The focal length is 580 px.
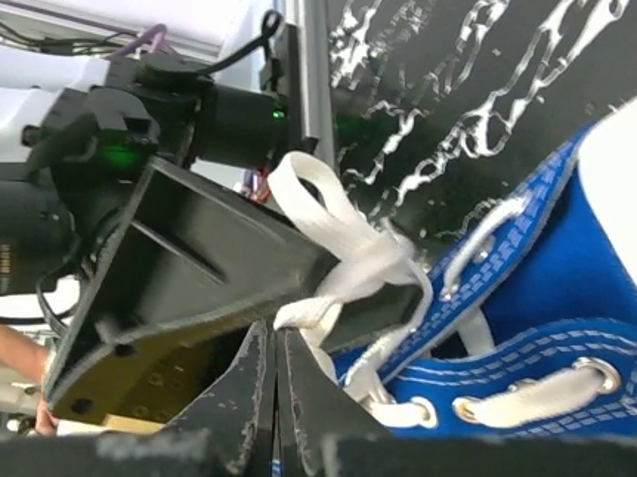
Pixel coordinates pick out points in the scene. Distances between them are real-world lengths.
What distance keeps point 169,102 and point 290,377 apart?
342 millimetres

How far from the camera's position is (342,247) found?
158 millimetres

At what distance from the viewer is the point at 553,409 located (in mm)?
137

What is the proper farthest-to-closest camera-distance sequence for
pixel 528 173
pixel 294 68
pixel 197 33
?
pixel 197 33
pixel 294 68
pixel 528 173

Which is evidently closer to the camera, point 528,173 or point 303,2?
point 528,173

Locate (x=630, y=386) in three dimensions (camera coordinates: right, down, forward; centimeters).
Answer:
(6.9, 3.3, 13.0)

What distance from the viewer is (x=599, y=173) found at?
13.9cm

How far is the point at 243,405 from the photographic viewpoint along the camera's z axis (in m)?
0.088

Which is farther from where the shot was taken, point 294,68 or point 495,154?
point 294,68

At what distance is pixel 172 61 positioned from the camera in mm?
418

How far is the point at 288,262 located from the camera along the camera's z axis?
160 millimetres

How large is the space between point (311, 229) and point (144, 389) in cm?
9.5

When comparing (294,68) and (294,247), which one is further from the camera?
(294,68)

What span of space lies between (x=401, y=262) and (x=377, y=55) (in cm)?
22.6

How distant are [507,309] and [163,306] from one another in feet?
0.363

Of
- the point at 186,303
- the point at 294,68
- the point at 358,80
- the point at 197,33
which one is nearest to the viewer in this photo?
the point at 186,303

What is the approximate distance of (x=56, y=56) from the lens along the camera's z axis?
0.399 metres

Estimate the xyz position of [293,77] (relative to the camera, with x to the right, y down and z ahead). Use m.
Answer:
(-0.021, -0.130, 0.473)

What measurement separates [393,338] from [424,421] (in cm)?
2.5

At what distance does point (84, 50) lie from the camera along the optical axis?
750mm

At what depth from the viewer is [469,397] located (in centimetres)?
15.2

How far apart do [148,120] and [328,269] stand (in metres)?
0.193

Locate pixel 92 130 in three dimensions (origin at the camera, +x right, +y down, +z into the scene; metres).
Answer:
(-0.113, -0.054, 0.284)
